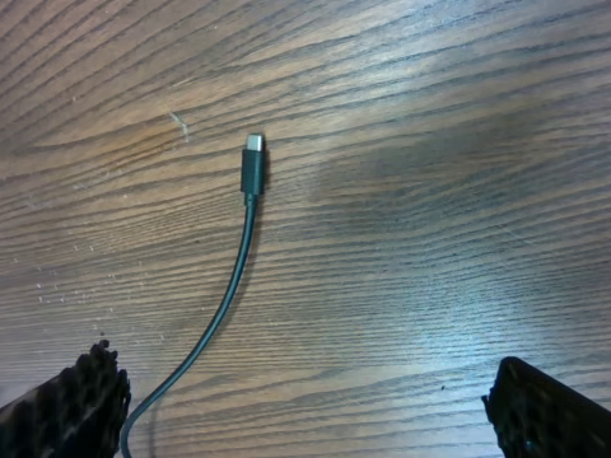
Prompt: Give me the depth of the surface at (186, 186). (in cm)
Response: 21.4 centimetres

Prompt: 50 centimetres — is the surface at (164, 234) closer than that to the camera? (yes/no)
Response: yes

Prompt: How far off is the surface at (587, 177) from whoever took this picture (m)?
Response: 0.152 metres

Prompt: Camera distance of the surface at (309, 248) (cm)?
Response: 20.3 centimetres

